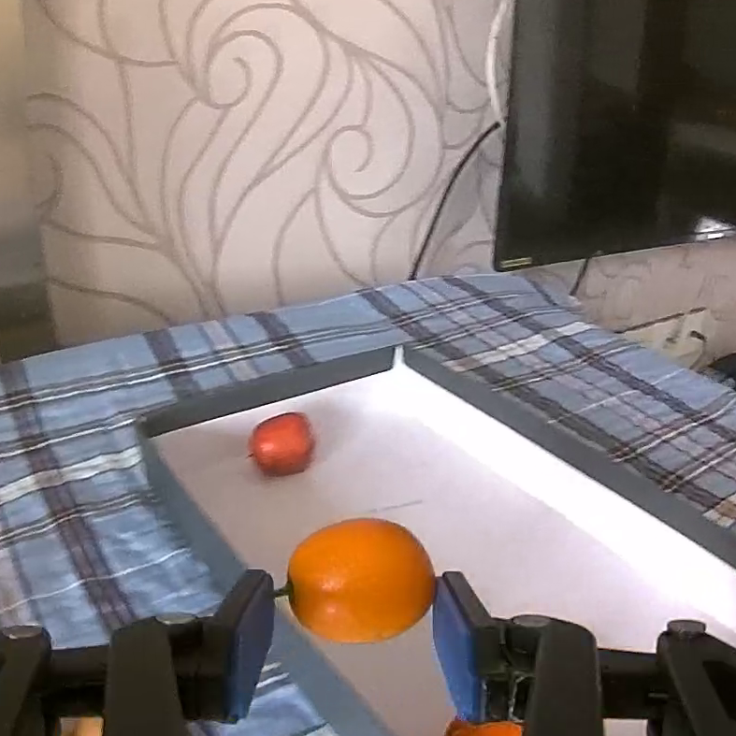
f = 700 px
1. Is the red fruit at (281, 443) less than 60 millimetres in width? Yes or no?
Yes.
2. To be horizontally centred in the wrist-camera photo, does the TV need to move right or left?
left
3. right or left: where does the red fruit at (281, 443) have to go to get to the TV?
right
4. Imagine the robot picked up the red fruit at (281, 443) and placed it at the TV. Would it have moved the object closer to the camera or farther from the camera?
farther
5. In this photo, with respect to the orange at (358, 579), does the TV appear left or right?
right
6. If the orange at (358, 579) were pushed to the TV, would it move closer to the viewer or farther from the viewer?
farther
7. Assuming the red fruit at (281, 443) stays put, should the TV be carried down or up in the picture to reach it?
down
8. To get the TV onto the orange at (358, 579), is the required image direction down or up?
down
